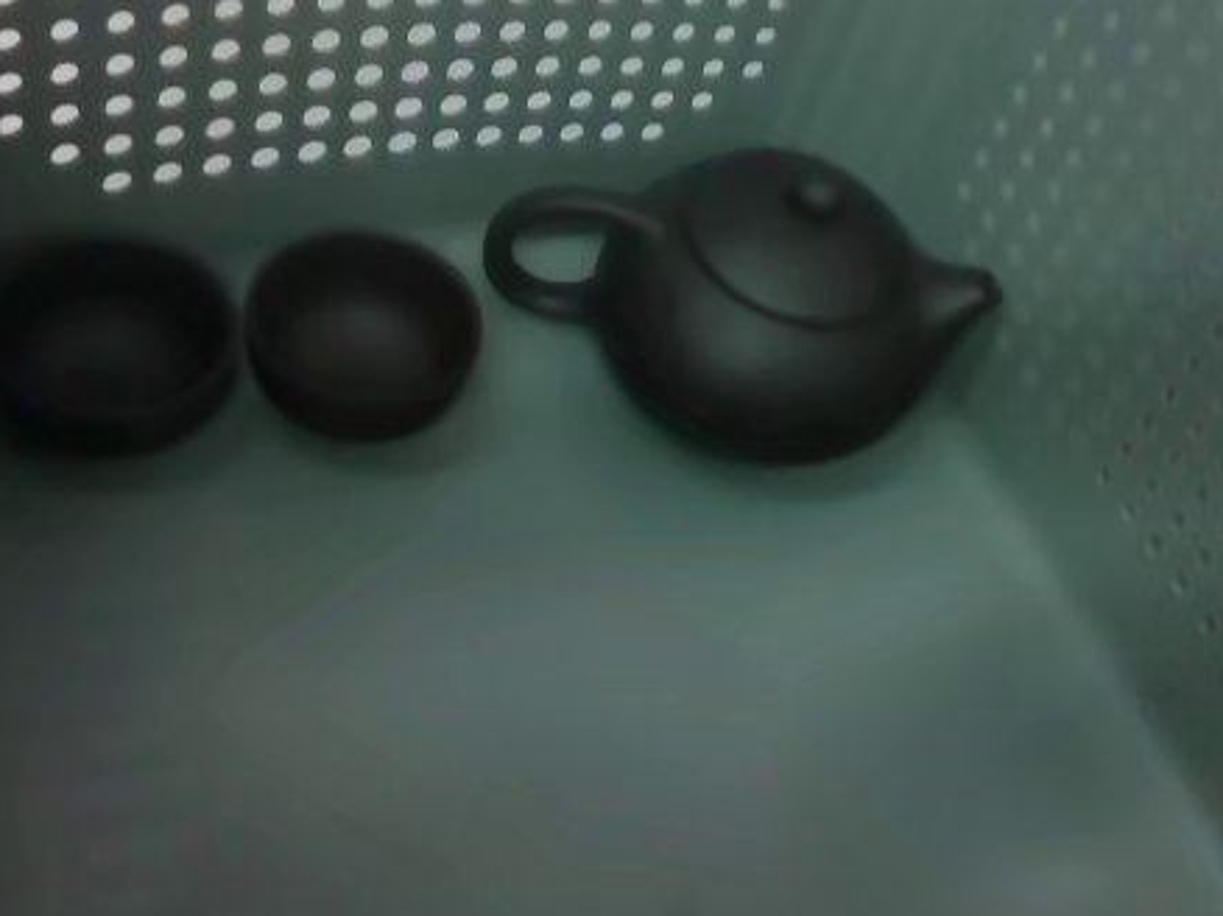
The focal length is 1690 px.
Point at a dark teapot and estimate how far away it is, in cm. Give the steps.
Position in the image: (763, 305)
Edge pixels: (608, 193), (909, 406)
Size in the image = sqrt((909 - 608)^2 + (406 - 193)^2) = 369 px
Actual size: about 8.5 cm
Distance = focal length * actual size / size in the image = 1690 * 8.5 / 369 = 38.9 cm
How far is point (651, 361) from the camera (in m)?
0.373
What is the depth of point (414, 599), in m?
0.343
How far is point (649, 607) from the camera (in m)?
0.359
